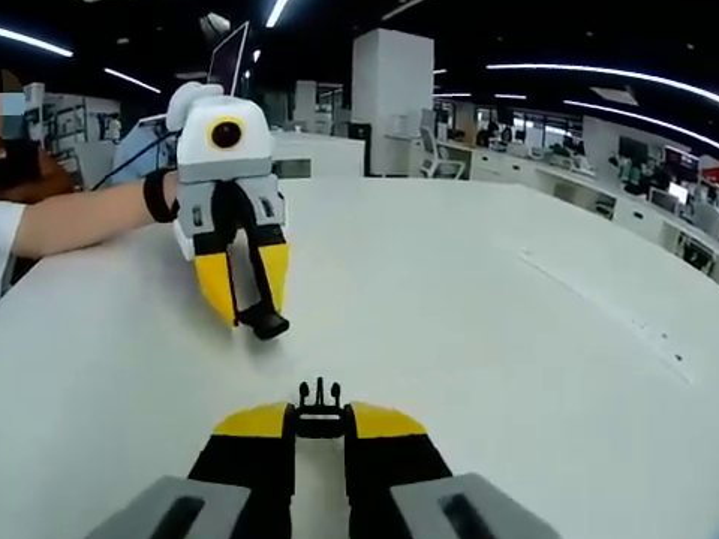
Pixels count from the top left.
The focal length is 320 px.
In this photo, of the spot at (357, 107) and the spot at (426, 364), the one closer to the camera is the spot at (426, 364).
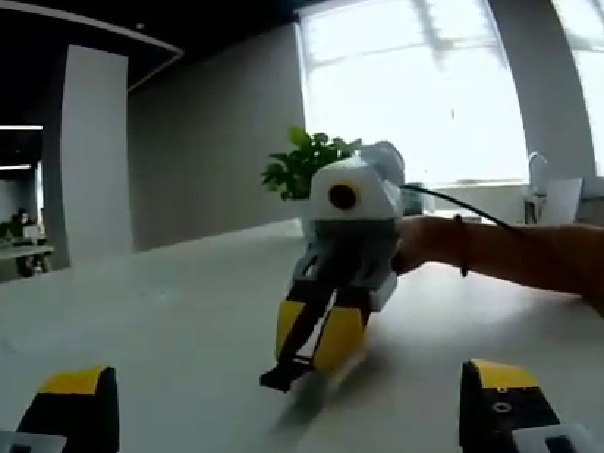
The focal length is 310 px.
In this photo, of the table at (164, 340) and the spot at (431, 298), the one closer to the camera is the table at (164, 340).
